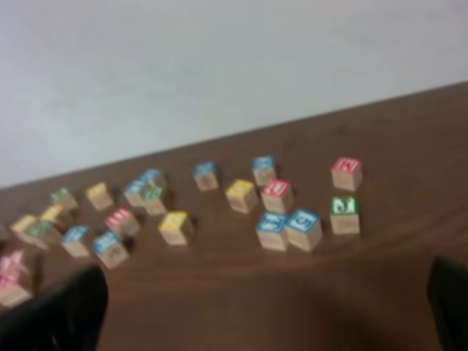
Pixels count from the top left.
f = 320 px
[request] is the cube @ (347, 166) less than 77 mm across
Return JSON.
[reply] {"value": true}
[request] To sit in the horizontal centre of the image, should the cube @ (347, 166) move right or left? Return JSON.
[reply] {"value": "left"}
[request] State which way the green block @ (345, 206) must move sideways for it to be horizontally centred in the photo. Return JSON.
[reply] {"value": "left"}
